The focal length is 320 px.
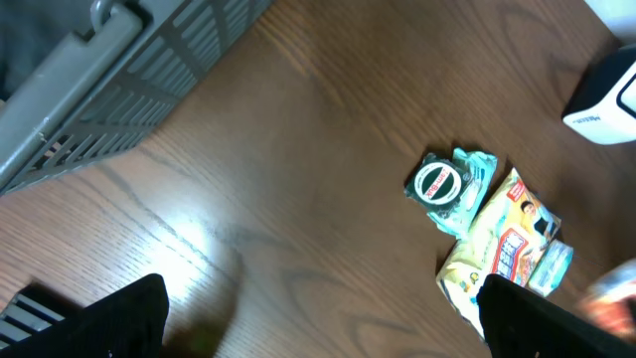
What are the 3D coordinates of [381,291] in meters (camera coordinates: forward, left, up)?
(0.449, -0.085, -0.156)

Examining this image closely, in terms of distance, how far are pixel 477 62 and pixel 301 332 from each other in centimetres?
44.1

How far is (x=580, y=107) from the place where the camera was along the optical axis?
17.38 inches

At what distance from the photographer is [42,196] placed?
36.6cm

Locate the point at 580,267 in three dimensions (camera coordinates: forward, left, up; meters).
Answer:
(0.499, -0.409, -0.137)

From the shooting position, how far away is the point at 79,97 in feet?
0.404

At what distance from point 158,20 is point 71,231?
353 mm

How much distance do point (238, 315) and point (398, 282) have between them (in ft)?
0.730

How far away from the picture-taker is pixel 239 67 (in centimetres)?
38.9

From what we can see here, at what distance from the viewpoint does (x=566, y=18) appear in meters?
0.458

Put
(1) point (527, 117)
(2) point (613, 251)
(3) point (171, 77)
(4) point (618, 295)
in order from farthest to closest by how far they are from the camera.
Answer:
(2) point (613, 251) > (1) point (527, 117) > (4) point (618, 295) > (3) point (171, 77)

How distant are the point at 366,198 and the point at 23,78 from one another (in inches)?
16.15

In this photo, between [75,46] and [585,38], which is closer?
[75,46]

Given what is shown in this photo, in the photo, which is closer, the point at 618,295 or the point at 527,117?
the point at 618,295

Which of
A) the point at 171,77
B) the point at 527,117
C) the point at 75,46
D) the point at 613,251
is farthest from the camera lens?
the point at 613,251

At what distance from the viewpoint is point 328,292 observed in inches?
17.18

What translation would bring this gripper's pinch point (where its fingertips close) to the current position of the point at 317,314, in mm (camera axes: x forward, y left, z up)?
(341, 2, -149)

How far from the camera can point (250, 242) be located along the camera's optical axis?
41.2 cm

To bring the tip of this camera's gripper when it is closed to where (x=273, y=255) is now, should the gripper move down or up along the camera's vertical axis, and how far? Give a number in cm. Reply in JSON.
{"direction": "down", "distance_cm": 6.4}

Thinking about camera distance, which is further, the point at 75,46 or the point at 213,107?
the point at 213,107

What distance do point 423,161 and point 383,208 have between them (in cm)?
8.2

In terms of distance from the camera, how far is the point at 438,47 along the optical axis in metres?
0.429

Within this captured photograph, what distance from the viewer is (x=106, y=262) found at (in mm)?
385

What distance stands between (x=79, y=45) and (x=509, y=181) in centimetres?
47.1

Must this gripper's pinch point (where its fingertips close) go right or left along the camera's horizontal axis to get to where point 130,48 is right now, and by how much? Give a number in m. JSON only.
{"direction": "left", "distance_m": 0.076}

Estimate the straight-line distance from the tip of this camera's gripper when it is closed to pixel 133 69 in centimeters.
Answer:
16.5

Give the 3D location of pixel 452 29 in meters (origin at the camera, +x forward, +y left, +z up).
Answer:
(0.431, -0.178, 0.202)
